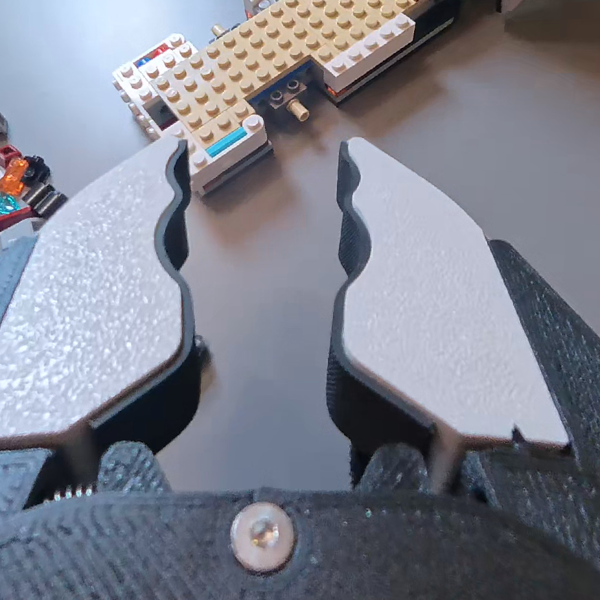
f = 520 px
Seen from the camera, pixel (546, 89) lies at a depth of 20 cm.
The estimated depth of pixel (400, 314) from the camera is 8 cm.
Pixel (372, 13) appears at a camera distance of 19 cm.
